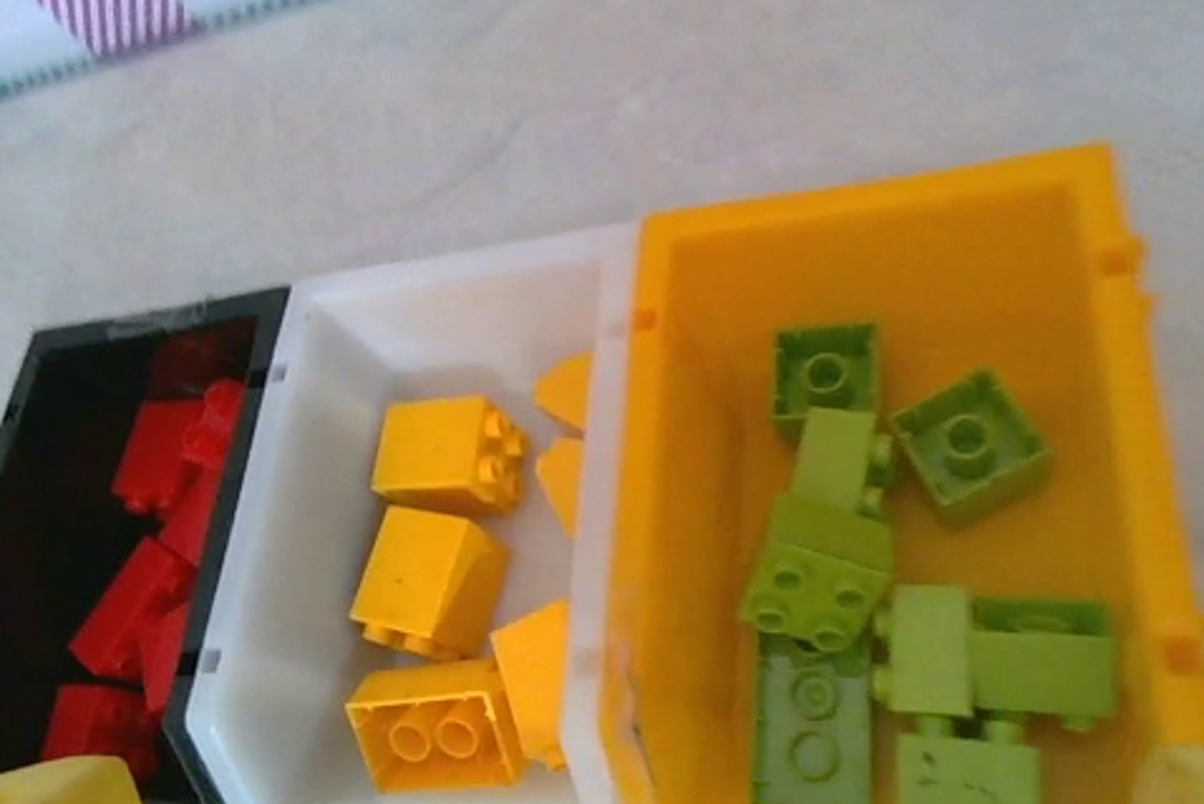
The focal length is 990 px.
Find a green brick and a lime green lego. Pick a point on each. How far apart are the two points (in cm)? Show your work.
Green brick: pixel (814, 717), depth ≈ 26.4 cm
Lime green lego: pixel (976, 454), depth ≈ 26.7 cm
Gap across the image ≈ 8.3 cm
Depth gap = 26.7 - 26.4 = 0.3 cm
Total distance = √(gap across the image² + depth gap²) = √(8.3² + 0.3²) = 8.3 cm
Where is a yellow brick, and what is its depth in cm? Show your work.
Pixel: (452, 454)
Edges: (380, 442), (520, 462)
Size in the image = √((520 - 380)² + (462 - 442)²) = 141 px
True size ≈ 4.8 cm
Distance from the camera = focal length · true size / size in the image = 990 · 4.8 / 141 = 33.7 cm
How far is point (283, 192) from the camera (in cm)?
47.2
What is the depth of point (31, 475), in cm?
35.0
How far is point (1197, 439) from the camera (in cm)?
27.2
